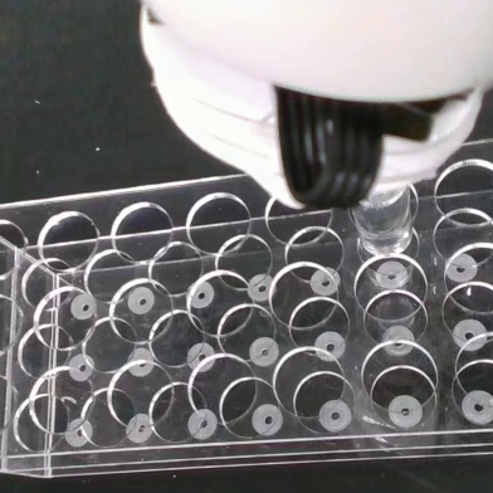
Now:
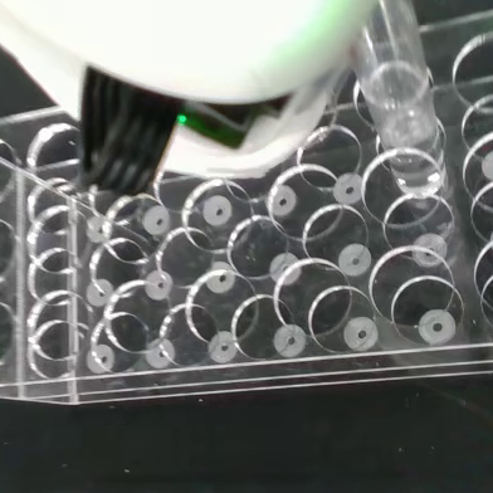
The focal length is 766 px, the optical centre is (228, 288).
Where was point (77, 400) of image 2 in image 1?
[51, 474]
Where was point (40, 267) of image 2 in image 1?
[28, 342]
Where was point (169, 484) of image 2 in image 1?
out of view
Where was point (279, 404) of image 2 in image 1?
[255, 482]
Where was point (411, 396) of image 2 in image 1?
[381, 478]
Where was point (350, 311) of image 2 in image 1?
[325, 394]
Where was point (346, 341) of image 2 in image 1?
[321, 423]
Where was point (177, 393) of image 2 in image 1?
[155, 469]
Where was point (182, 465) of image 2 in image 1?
out of view
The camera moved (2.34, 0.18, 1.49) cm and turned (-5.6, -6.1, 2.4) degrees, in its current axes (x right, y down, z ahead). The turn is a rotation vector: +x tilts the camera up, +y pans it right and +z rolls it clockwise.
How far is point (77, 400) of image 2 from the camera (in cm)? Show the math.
Same point in image 1: (51, 474)
Lens distortion: small
Corrected for the turn = (51, 474) rotated by (5.6, 6.1, -2.4) degrees = (144, 399)
Shift in x = 144 − 77 = 67 px
Pixels from centre = 144 − 228 = -84 px
Depth = (focal length × move right − pixels from centre × move ahead) ÷ shift = (766 × 2.34 − (-84) × 1.49) ÷ 67 = (1792.44 − (-125.16)) ÷ 67 = 1917.6 ÷ 67 = 28.6 cm
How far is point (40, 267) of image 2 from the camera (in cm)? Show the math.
Same point in image 1: (28, 342)
Lens distortion: small
Corrected for the turn = (28, 342) rotated by (5.6, 6.1, -2.4) degrees = (114, 273)
Shift in x = 114 − 40 = 74 px
Pixels from centre = 114 − 228 = -114 px
Depth = (focal length × move right − pixels from centre × move ahead) ÷ shift = (766 × 2.34 − (-114) × 1.49) ÷ 74 = (1792.44 − (-169.86)) ÷ 74 = 1962.3 ÷ 74 = 26.5 cm
